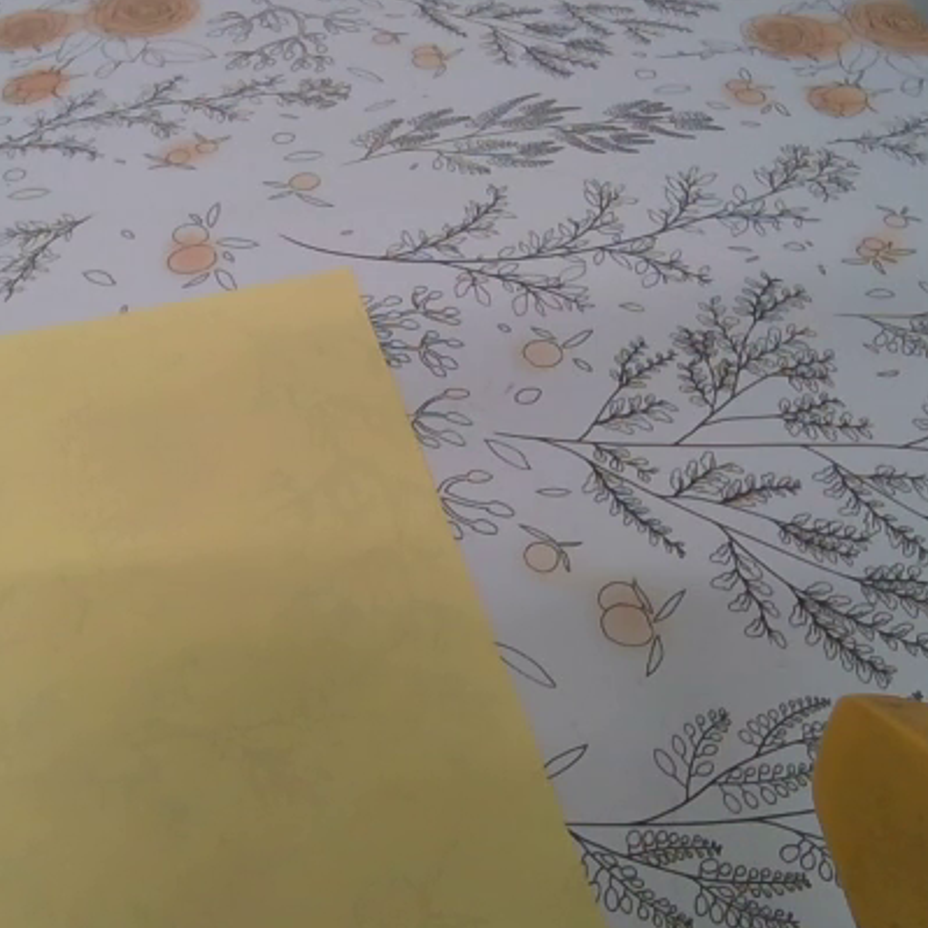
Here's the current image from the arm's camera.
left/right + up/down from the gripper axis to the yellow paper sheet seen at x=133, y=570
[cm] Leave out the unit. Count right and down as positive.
(-4.4, 3.7)

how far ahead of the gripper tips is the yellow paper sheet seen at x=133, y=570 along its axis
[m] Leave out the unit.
0.080

